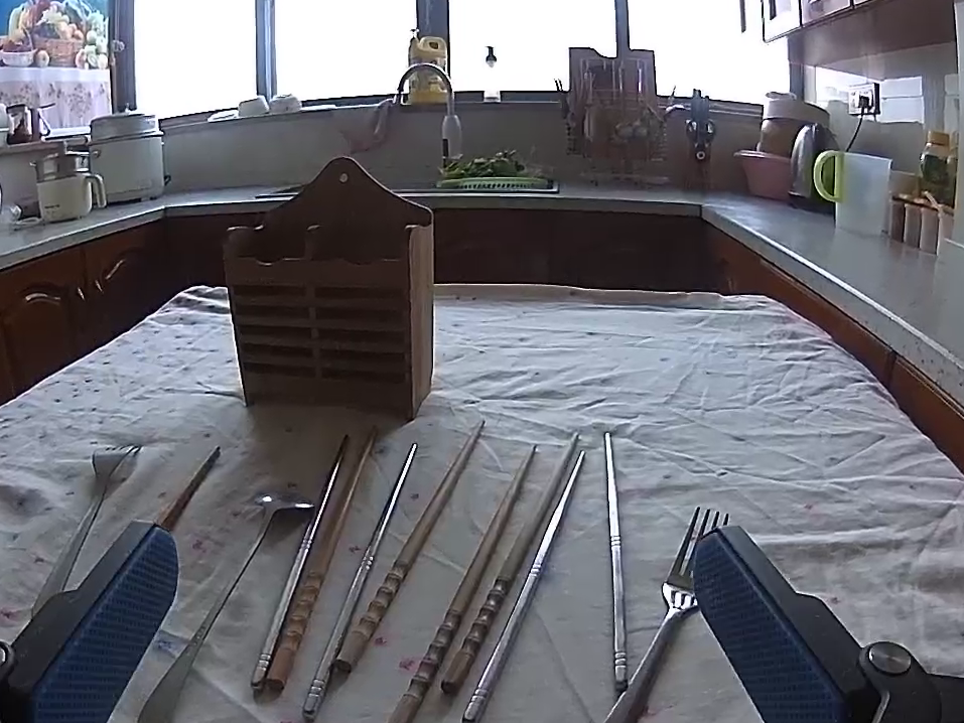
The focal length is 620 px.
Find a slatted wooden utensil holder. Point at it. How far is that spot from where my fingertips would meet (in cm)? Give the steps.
Where the fingertips would meet: pixel (437, 518), depth ≈ 12.9 cm
Slatted wooden utensil holder: pixel (331, 285), depth ≈ 43.4 cm
Ahead = object depth − fingertip depth = 43.4 − 12.9 = 30.5 cm
Right of the fingertips ≈ -7.2 cm
Down from the fingertips ≈ -8.0 cm
Total distance = √(ahead² + right² + down²) = √(30.5² + (-7.2)² + (-8.0)²) = 32.3 cm
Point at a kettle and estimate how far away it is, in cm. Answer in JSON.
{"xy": [802, 157], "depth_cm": 131.8}
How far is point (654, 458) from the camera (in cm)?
38.2
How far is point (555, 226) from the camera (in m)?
1.431
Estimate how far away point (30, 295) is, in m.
1.151
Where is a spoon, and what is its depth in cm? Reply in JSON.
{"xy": [158, 707], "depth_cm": 20.0}
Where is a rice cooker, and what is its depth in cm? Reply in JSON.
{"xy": [125, 144], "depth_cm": 178.7}
